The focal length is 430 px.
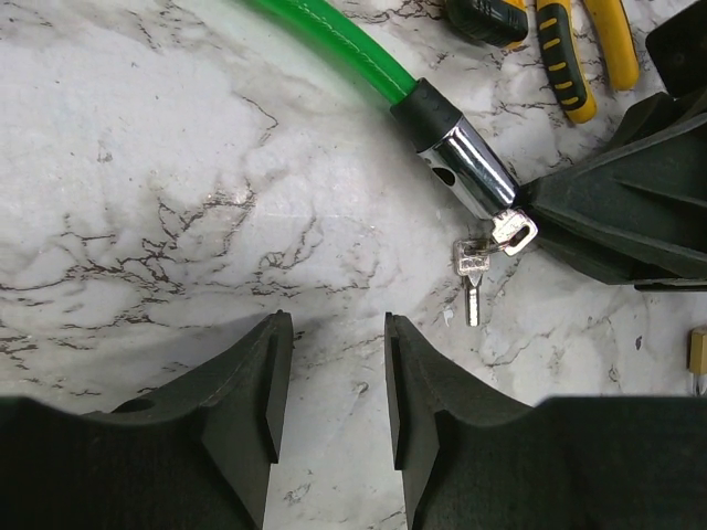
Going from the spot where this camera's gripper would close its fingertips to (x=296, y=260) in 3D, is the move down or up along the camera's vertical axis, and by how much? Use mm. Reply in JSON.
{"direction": "up", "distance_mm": 23}

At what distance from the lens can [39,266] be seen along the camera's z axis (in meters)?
0.12

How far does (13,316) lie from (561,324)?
240 millimetres

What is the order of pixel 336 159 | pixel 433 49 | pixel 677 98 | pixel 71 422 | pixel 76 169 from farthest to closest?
pixel 677 98 → pixel 433 49 → pixel 336 159 → pixel 76 169 → pixel 71 422

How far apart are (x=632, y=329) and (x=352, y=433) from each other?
209 mm

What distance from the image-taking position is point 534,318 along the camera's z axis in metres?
0.23

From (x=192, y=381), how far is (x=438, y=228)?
129mm

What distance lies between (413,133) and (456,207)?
47 mm

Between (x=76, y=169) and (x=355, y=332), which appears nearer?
(x=76, y=169)

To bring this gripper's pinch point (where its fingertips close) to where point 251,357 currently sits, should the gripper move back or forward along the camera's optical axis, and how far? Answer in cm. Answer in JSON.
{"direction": "back", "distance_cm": 4.9}

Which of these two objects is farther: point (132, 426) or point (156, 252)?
point (156, 252)

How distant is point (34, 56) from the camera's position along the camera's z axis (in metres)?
0.11

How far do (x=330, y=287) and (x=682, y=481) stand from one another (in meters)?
0.14

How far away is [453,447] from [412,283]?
5.30 inches

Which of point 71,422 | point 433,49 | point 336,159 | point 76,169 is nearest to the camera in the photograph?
point 71,422

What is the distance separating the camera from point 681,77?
23.6cm

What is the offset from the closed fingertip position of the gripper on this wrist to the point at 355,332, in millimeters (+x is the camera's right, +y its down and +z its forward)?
(6, 6, 21)

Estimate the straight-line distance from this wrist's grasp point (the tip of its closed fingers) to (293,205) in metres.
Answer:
0.04

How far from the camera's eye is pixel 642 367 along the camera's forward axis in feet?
0.94

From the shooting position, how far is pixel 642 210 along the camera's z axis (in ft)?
0.56

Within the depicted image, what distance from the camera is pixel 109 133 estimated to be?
0.406 ft

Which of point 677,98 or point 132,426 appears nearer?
point 132,426

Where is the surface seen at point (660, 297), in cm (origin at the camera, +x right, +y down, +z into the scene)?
(20.7, 1.9, 29.3)

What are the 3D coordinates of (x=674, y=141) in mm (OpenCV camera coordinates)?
(127, -52, 172)

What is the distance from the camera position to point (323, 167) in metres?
0.16

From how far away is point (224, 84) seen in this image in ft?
0.46

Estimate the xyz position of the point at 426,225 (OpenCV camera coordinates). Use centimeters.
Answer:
(3.0, -1.9, 18.5)
